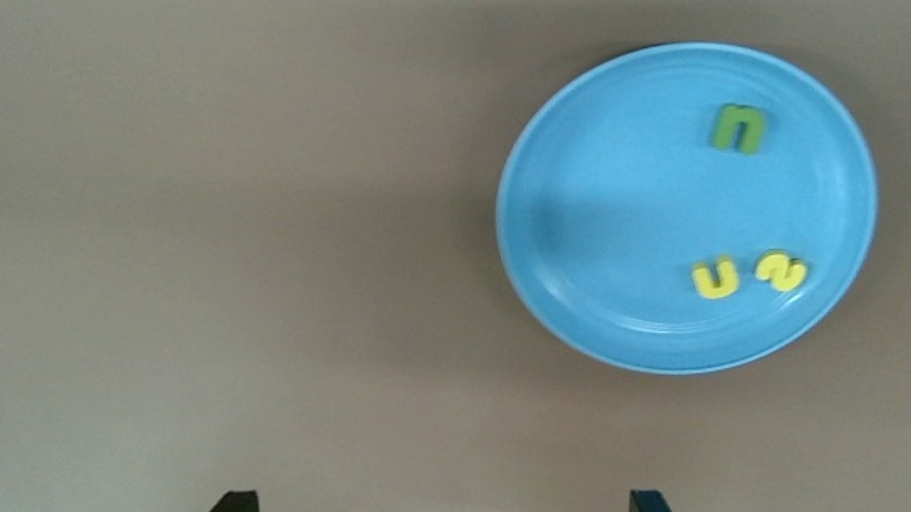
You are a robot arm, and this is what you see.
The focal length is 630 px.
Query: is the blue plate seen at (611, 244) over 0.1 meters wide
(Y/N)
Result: Y.
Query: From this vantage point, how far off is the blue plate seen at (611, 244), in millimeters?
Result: 365 millimeters.
